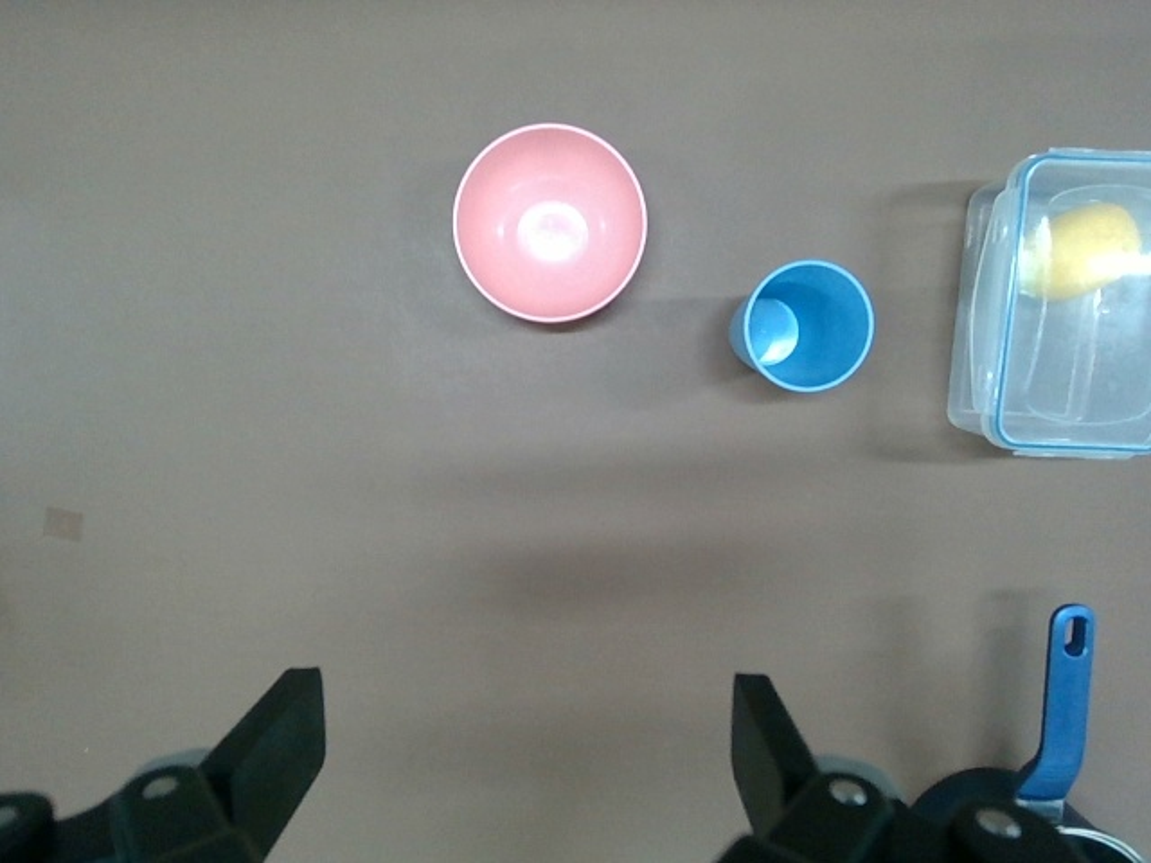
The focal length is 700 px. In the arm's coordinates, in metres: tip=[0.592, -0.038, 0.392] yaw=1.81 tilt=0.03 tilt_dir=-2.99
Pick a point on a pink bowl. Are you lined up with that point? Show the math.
Pink bowl: pixel (549, 220)
Spot straight below the gripper: (560, 469)
Error right in the picture ≈ -0.006 m
Error up in the picture ≈ 0.191 m
Picture right, in the arm's axes = (cos(yaw), sin(yaw)) = (cos(1.81), sin(1.81)) = (-0.237, 0.972)
Picture up, in the arm's axes = (-sin(yaw), cos(yaw)) = (-0.972, -0.237)
Move = error right * picture right + error up * picture up = -0.006 * (-0.237, 0.972) + 0.191 * (-0.972, -0.237) = (-0.184, -0.051) m
Target = tip + move = (0.592, -0.038) + (-0.184, -0.051) = (0.408, -0.089) m
Length of the move = sqrt((-0.184)^2 + (-0.051)^2) = 0.191 m
Lined up (within 0.02 m)? 0.191 >= 0.02, so no
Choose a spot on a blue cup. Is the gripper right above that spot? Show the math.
Blue cup: pixel (801, 331)
Spot straight below the gripper: (560, 469)
Error right in the picture ≈ 0.188 m
Error up in the picture ≈ 0.108 m
Picture right, in the arm's axes = (cos(yaw), sin(yaw)) = (cos(1.81), sin(1.81)) = (-0.237, 0.972)
Picture up, in the arm's axes = (-sin(yaw), cos(yaw)) = (-0.972, -0.237)
Move = error right * picture right + error up * picture up = 0.188 * (-0.237, 0.972) + 0.108 * (-0.972, -0.237) = (-0.150, 0.157) m
Target = tip + move = (0.592, -0.038) + (-0.150, 0.157) = (0.442, 0.119) m
Length of the move = sqrt((-0.150)^2 + 0.157^2) = 0.217 m
Lined up (within 0.02 m)? 0.217 >= 0.02, so no
